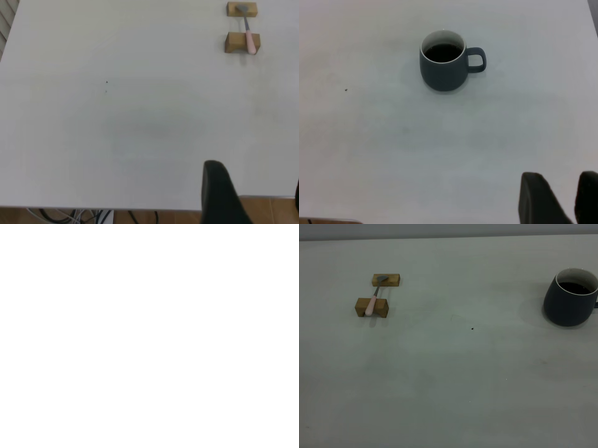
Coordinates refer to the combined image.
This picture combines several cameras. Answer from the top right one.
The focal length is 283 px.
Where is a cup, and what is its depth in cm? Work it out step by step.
Location: (442, 75)
Edge pixels: (431, 32), (464, 81)
Size in pixels = sqrt((464 - 431)^2 + (81 - 32)^2) = 59 px
Physical size ≈ 11.4 cm
Distance from the camera = focal length * physical size / size in pixels = 283 * 11.4 / 59 = 54.7 cm
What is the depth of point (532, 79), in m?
0.596
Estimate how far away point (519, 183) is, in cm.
49.2
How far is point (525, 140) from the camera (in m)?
0.530
